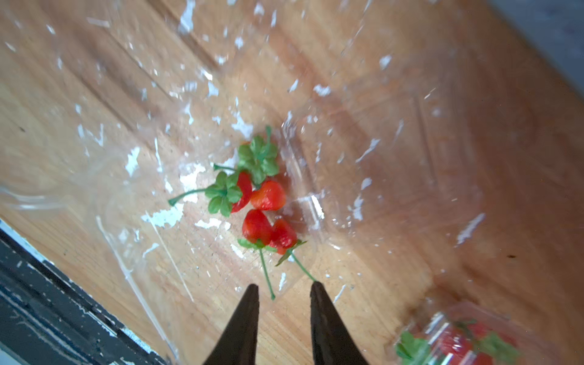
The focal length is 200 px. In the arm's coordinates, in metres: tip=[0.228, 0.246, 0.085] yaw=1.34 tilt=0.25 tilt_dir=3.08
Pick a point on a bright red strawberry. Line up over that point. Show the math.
Bright red strawberry: pixel (268, 198)
Going straight down, the gripper lands at: (291, 237)
Gap right in the image: about -0.016 m
Gap up in the image: about 0.028 m
Image right, in the arm's axes = (cos(yaw), sin(yaw)) = (cos(1.34), sin(1.34)) = (0.229, 0.973)
Image up, in the arm's axes = (-sin(yaw), cos(yaw)) = (-0.973, 0.229)
Move = gap right * image right + gap up * image up = -0.016 * (0.229, 0.973) + 0.028 * (-0.973, 0.229) = (-0.031, -0.009) m
Goal = tip + move = (0.228, 0.246) + (-0.031, -0.009) = (0.197, 0.237) m
Length of the move = sqrt((-0.031)^2 + (-0.009)^2) = 0.032 m
Lined up before moving (within 0.02 m)? 0.032 >= 0.02, so no
